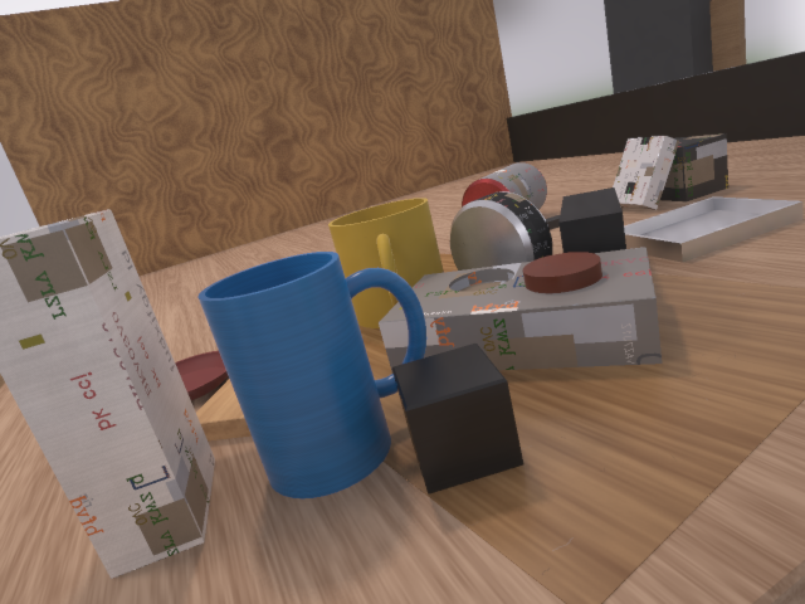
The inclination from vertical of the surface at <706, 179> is 0°.
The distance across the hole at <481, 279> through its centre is 4.7 centimetres.
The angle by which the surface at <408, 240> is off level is 90°.
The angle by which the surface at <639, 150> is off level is 61°.
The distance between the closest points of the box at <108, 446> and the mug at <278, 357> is 3.0 centimetres.
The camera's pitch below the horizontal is 18°.
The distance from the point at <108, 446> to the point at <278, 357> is 7.6 centimetres.
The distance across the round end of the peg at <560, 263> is 4.7 centimetres.
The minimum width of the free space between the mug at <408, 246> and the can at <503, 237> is 1.0 centimetres.
